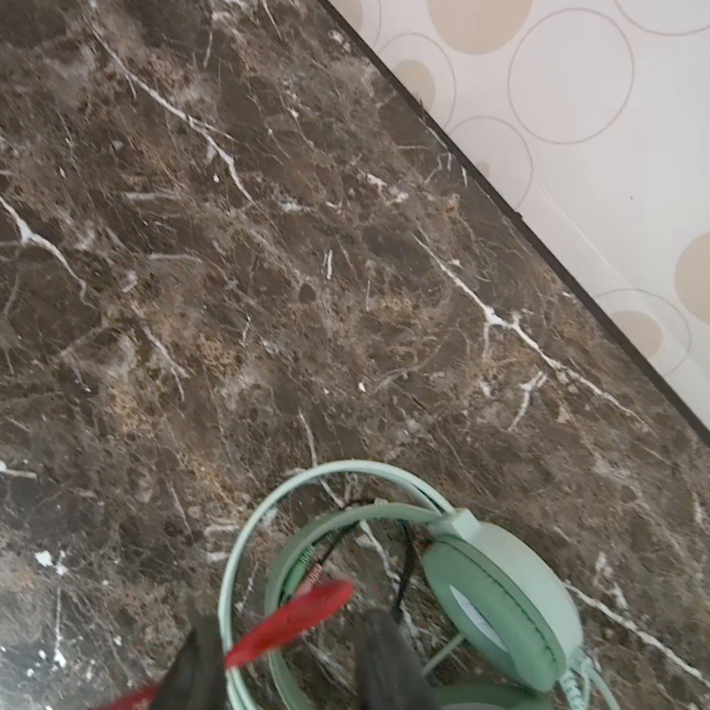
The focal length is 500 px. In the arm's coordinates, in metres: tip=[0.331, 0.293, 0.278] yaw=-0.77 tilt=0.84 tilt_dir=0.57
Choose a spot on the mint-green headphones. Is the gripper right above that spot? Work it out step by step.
Mint-green headphones: pixel (497, 600)
Going straight down, the gripper lands at: (189, 569)
Offset right in the image ≈ 0.173 m
Offset up in the image ≈ -0.015 m
Image right, in the arm's axes = (cos(yaw), sin(yaw)) = (cos(-0.77), sin(-0.77)) = (0.718, -0.696)
Image up, in the arm's axes = (-sin(yaw), cos(yaw)) = (0.696, 0.718)
Move = offset right × image right + offset up × image up = 0.173 × (0.718, -0.696) + (-0.015) × (0.696, 0.718) = (0.114, -0.131) m
New position = tip + move = (0.331, 0.293) + (0.114, -0.131) = (0.445, 0.162) m
Length of the move = √(0.114² + (-0.131)²) = 0.174 m
Lined up (within 0.02 m)? 0.174 ≥ 0.02, so no
